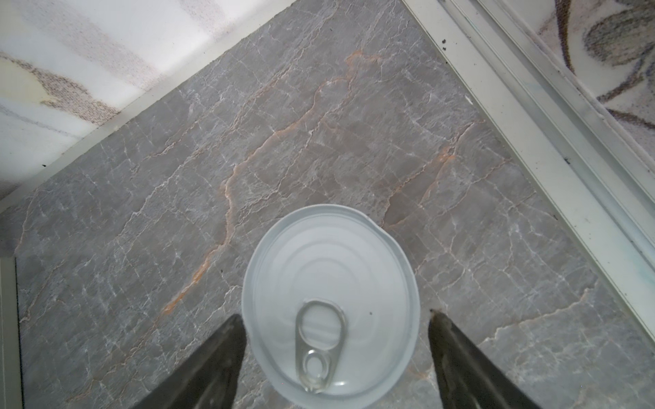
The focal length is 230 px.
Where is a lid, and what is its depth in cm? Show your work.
Pixel: (329, 269)
Edges: (241, 306), (419, 306)
Size in pixels = 419 - 241 = 178 px
Physical size ~ 7.7 cm
Depth = focal length * physical size / size in pixels = 230 * 7.7 / 178 = 9.9 cm
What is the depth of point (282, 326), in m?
0.101
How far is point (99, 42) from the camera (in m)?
0.209
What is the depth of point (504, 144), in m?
0.149
